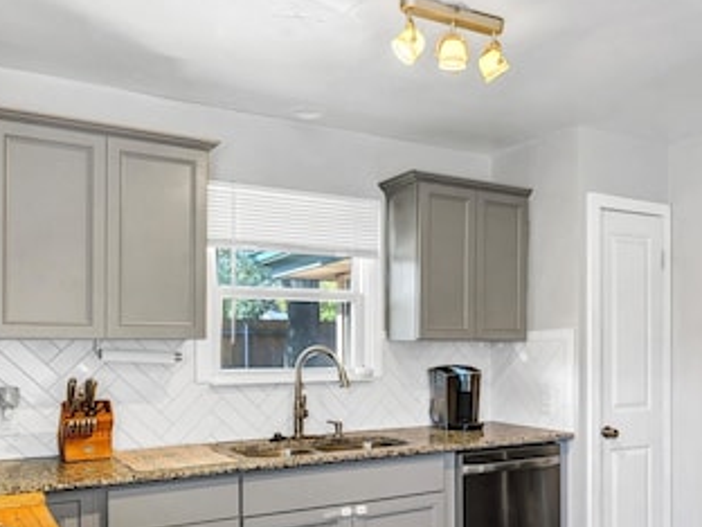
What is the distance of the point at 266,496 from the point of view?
2.73m

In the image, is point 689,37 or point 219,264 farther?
point 219,264

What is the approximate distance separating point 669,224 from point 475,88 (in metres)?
1.48

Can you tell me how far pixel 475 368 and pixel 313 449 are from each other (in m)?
1.16

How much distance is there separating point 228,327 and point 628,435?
6.98 ft

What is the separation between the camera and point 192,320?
304 cm

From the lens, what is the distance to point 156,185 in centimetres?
302

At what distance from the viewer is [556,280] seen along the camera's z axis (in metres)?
3.71

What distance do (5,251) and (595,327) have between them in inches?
104

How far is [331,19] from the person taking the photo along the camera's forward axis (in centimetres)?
256

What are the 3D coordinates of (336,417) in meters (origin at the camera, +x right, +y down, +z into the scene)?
(-0.07, 0.79, 3.60)

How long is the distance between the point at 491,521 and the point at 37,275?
7.17 feet

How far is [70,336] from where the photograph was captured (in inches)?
111

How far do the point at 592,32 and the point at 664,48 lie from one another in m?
0.34

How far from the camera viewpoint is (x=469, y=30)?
251cm

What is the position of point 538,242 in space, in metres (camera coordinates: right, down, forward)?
(1.03, -0.11, 3.87)

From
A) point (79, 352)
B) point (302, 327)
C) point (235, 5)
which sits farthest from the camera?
point (302, 327)

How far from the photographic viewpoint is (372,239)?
3846 mm

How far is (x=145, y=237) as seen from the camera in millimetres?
2982

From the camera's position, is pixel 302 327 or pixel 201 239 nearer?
pixel 201 239

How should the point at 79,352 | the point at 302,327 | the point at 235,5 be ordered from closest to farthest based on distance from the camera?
the point at 235,5 → the point at 79,352 → the point at 302,327

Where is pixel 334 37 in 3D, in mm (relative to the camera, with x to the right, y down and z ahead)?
(-49, -802, 2697)
